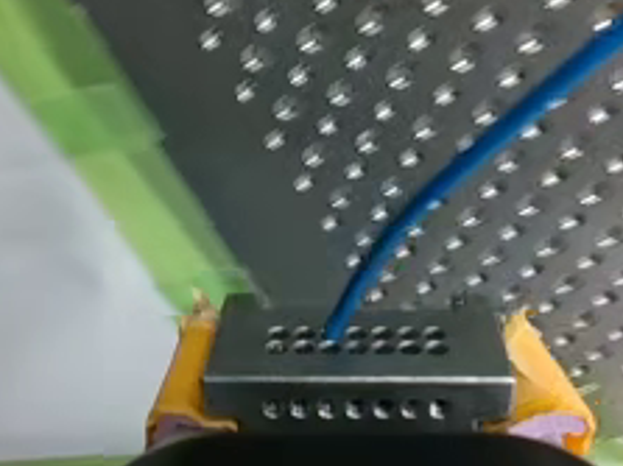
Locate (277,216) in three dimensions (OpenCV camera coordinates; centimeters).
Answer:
(-1.2, -0.6, 30.4)

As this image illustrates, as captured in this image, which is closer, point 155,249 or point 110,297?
point 155,249

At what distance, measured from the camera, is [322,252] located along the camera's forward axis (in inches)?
12.29

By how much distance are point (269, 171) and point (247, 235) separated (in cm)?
3.5

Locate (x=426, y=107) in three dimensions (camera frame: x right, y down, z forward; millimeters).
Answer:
(35, -38, 255)

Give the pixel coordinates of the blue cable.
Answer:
[588,51]

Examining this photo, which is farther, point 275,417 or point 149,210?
point 149,210

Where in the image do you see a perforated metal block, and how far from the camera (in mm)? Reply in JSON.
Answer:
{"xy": [361, 364], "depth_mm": 110}

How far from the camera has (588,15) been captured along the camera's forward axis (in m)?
0.222

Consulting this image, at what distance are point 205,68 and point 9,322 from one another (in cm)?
20.1

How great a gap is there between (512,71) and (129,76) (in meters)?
0.120

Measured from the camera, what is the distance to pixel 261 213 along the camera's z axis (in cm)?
30.5

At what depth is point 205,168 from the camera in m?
0.295

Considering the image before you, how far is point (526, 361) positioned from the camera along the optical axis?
119 mm

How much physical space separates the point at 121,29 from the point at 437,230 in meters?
0.123

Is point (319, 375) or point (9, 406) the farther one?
point (9, 406)

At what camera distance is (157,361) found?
0.394 m

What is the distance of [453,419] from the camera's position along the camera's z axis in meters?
0.108

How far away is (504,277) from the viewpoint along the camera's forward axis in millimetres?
300
